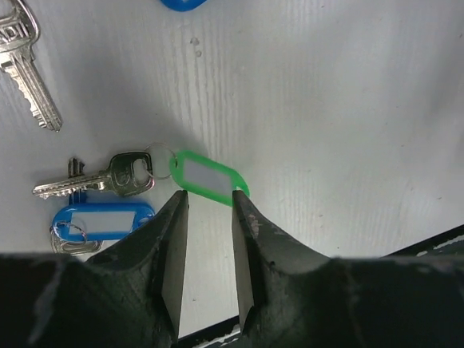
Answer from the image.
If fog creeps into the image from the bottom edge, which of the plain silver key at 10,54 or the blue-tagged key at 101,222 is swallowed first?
the blue-tagged key

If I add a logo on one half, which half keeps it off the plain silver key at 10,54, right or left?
right

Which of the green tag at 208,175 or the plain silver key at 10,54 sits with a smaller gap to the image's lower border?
the green tag

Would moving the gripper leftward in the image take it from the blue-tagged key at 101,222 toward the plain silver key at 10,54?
yes

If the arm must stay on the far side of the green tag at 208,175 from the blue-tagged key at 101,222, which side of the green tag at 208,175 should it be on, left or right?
right

